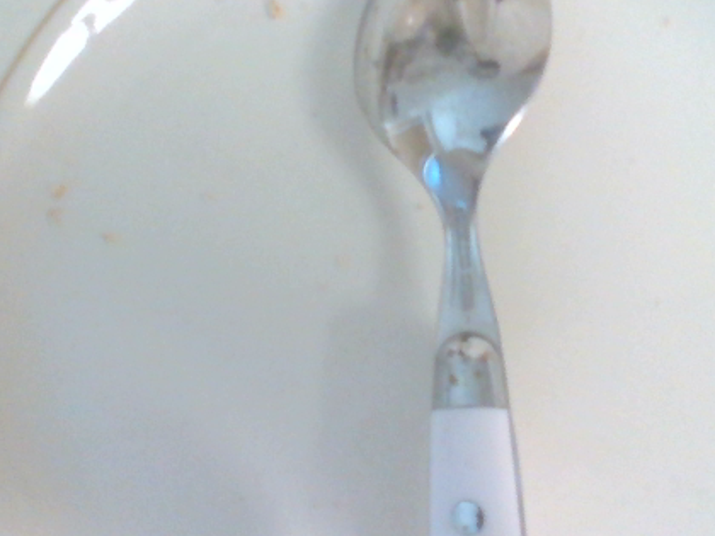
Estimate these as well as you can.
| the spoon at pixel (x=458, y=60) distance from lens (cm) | 17.4 |
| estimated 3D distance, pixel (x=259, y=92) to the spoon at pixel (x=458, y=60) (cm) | 3.7 |
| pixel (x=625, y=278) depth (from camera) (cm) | 18.7 |
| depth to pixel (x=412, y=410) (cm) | 18.4 |
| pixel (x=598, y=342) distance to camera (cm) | 18.6 |
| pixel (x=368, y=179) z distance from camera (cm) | 18.7 |
